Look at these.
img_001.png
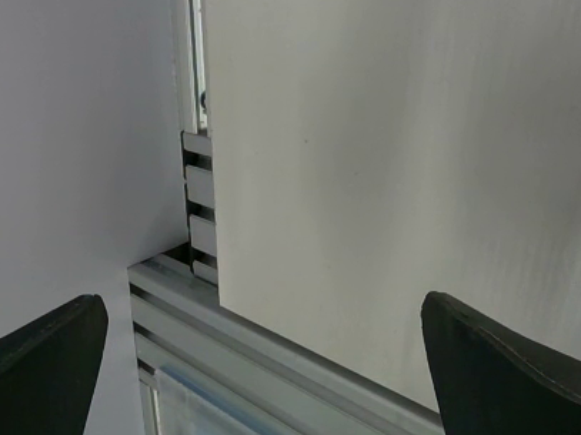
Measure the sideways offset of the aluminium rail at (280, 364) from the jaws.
Right 1.0 cm.
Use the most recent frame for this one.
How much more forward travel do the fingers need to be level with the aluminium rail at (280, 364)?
Approximately 5.1 cm.
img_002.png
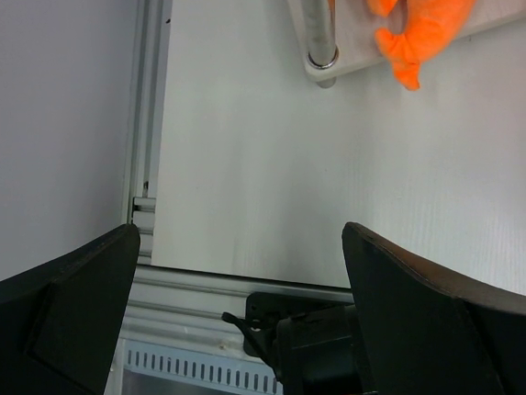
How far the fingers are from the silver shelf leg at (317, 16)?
Approximately 19.2 cm.
